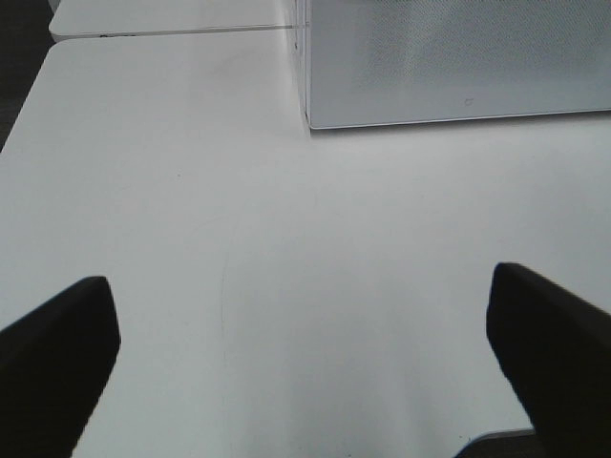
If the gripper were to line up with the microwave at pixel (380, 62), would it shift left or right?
right
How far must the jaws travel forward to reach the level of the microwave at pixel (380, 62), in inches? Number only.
14.7
